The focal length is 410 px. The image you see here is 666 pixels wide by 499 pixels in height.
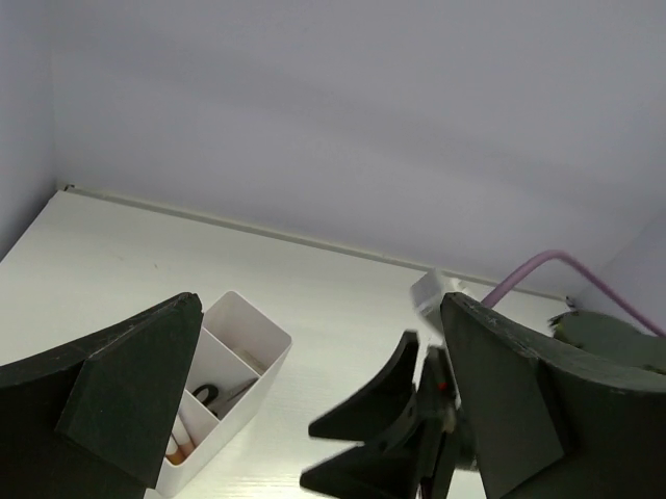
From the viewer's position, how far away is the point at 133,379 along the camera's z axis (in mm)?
102

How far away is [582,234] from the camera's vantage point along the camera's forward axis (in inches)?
35.91

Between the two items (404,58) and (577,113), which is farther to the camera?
(577,113)

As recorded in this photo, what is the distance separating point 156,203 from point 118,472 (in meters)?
0.73

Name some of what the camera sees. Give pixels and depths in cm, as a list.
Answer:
- container (241, 379): 41.3 cm

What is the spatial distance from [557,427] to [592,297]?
1116 mm

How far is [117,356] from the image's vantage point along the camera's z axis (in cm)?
9.4

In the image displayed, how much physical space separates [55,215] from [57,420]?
2.179ft

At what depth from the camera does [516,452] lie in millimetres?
92

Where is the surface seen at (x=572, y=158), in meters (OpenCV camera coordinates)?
(0.462, -0.189, 0.787)

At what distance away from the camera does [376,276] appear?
79.4cm

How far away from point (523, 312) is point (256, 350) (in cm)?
66.3

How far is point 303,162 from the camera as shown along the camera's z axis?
2.404 feet

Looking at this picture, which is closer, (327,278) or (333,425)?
(333,425)

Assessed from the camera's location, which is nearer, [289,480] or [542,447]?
[542,447]

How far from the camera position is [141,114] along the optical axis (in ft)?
2.13

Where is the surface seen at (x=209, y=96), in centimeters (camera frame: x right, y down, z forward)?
(-20.1, -25.3, 64.4)

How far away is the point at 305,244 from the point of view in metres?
0.80
